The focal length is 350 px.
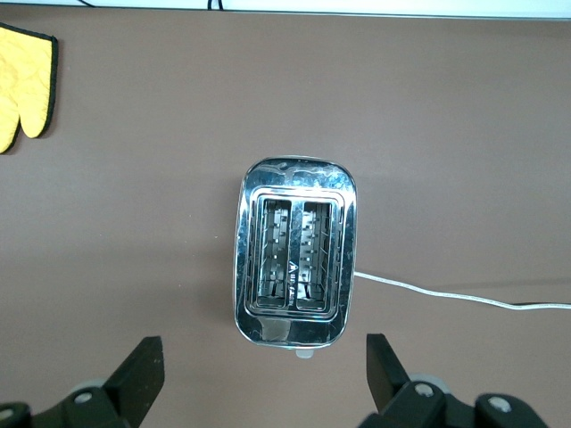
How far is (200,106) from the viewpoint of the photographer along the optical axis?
0.618 meters

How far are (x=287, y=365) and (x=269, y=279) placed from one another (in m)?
0.198

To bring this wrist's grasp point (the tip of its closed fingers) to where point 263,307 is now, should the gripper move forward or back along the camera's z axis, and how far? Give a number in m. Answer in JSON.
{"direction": "forward", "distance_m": 0.286}

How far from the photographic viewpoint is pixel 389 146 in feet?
2.024

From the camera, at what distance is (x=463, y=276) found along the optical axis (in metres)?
0.621

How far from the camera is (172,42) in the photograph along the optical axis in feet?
2.022

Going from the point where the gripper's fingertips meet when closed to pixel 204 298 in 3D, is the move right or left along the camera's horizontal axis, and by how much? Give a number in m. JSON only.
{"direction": "left", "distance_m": 0.140}

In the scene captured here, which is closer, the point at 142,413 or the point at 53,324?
the point at 142,413

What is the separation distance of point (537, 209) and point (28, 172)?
3.037ft

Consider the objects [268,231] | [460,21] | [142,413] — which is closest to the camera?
[142,413]

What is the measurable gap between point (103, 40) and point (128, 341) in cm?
54.8

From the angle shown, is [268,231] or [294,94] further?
[294,94]

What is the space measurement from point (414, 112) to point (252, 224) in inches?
14.80

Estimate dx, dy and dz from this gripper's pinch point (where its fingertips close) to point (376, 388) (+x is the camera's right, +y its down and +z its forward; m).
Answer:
(0.045, 0.008, -0.030)

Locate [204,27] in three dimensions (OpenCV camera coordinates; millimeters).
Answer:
(-149, -338, 615)

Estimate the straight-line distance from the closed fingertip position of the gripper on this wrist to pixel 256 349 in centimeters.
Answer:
50.1

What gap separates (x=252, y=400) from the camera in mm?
630

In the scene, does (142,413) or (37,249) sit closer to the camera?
(142,413)

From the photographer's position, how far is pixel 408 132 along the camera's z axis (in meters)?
0.616

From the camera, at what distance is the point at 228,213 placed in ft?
2.042

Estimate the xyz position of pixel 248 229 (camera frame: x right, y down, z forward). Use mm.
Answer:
(-50, 18, 442)

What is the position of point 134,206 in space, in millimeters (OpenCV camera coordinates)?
(-278, -16, 623)

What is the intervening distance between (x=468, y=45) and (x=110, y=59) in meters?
0.645

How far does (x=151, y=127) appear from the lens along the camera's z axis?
0.619 metres

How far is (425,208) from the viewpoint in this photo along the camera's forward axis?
61.9 centimetres

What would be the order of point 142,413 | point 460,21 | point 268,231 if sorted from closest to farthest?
point 142,413
point 268,231
point 460,21

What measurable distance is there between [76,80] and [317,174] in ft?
1.625
